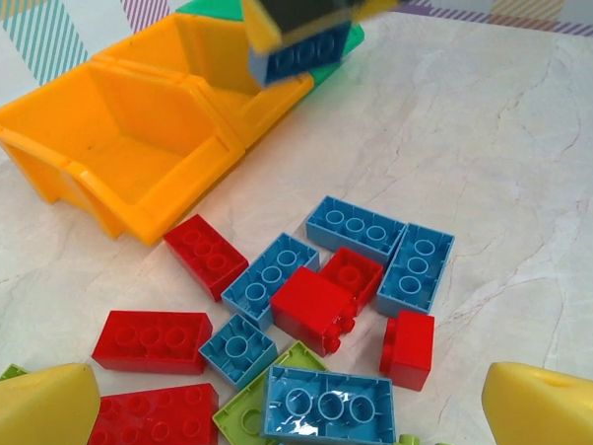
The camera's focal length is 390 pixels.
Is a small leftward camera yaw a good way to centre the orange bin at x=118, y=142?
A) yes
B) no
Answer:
A) yes
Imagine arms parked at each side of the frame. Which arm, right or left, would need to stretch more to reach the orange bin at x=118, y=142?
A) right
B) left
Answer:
A) right
